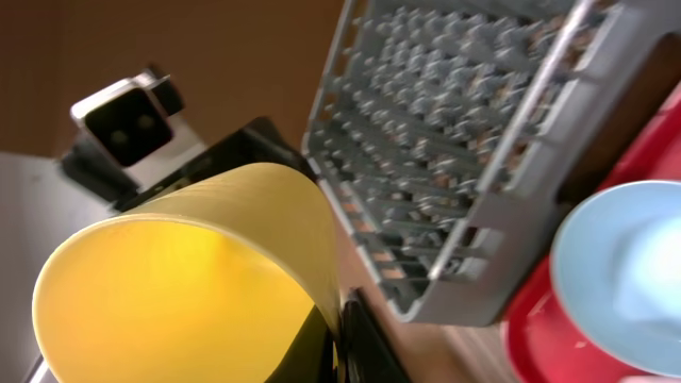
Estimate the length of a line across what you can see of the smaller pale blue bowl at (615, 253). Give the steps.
True span ~ 11.3 cm
Opposite edges: (616, 187), (616, 356)
Apparent span = 356 - 187 = 169 px
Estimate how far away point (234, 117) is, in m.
0.798
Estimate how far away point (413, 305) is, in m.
0.341
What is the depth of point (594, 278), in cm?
26.6
